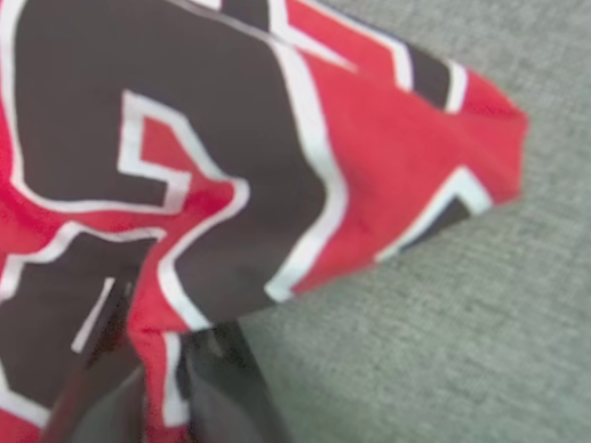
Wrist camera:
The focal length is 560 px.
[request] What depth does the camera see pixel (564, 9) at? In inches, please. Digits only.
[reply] 3.2
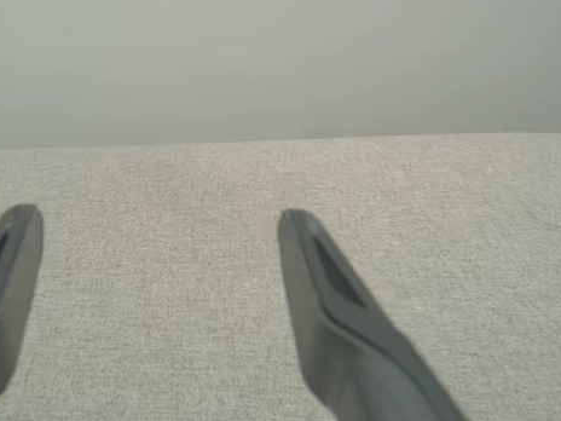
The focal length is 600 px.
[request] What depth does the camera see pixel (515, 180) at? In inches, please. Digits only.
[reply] 17.0
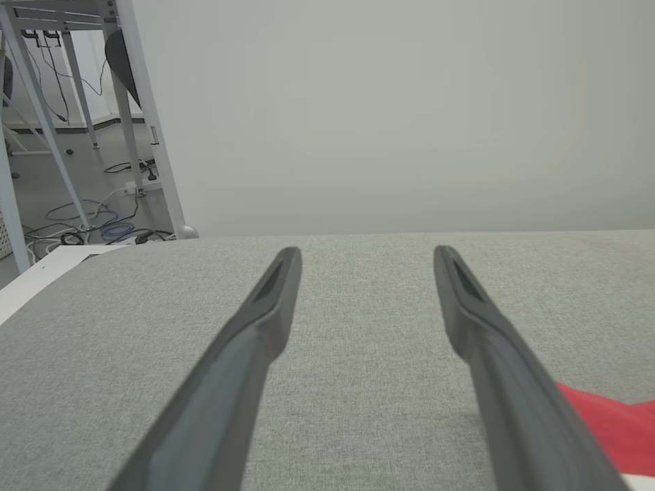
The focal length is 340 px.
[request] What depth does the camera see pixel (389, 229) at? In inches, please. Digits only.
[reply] 28.3
